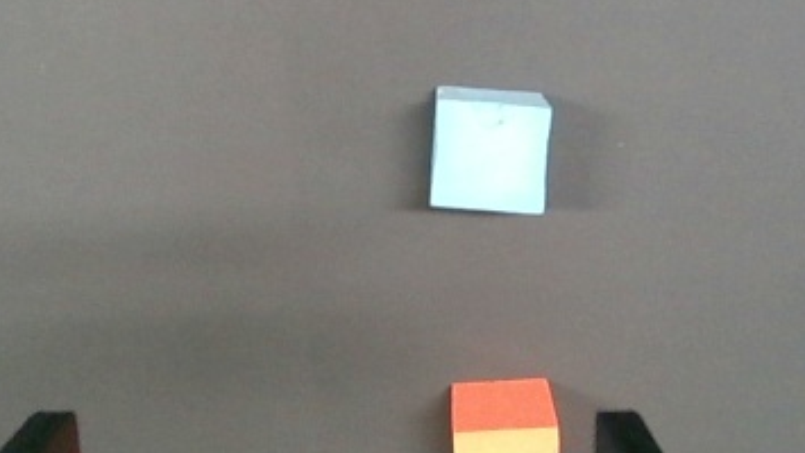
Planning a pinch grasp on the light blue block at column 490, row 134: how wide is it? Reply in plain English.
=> 62 millimeters or so.
